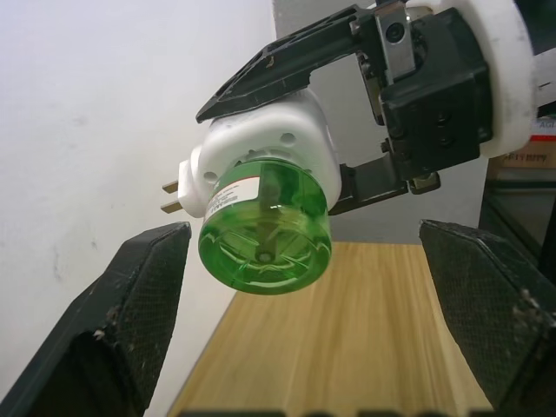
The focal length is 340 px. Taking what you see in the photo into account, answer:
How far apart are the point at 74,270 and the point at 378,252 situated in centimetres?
40.4

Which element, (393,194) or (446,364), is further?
(446,364)

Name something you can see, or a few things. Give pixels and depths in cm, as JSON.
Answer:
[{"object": "mosquito repellent heater", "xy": [269, 130], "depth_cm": 11.8}]

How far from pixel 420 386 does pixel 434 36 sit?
29.5 centimetres

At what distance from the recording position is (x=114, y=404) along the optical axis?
0.062 meters

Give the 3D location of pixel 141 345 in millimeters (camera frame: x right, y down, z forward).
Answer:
(-27, 27, 67)

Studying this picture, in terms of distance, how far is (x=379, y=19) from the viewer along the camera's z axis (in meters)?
0.103

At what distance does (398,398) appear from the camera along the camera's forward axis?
290 mm

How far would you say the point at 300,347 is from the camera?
354mm

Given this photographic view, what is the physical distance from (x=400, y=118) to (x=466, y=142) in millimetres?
24

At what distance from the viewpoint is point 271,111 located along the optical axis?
0.389ft

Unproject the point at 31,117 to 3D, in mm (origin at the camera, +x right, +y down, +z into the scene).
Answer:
(-138, -50, 190)

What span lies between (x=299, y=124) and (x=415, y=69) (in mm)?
40

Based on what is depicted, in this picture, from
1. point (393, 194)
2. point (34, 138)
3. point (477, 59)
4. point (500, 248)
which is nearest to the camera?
point (500, 248)

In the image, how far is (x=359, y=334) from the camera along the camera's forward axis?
36.1 centimetres

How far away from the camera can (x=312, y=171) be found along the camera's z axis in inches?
4.91

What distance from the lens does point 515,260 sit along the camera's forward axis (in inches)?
2.74

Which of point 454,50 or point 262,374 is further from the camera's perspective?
point 262,374
